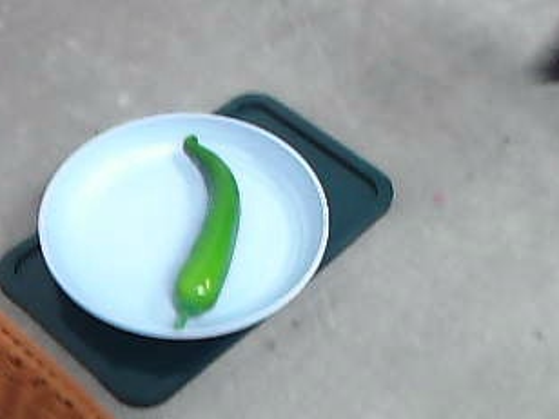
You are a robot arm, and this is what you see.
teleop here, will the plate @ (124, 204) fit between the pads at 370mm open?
yes
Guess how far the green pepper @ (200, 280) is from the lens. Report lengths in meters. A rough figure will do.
Approximately 0.55m.
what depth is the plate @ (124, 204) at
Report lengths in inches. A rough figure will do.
Close to 24in.
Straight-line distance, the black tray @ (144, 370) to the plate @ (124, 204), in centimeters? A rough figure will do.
It's about 15cm.
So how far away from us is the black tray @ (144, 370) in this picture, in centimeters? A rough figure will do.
Somewhere near 54cm.
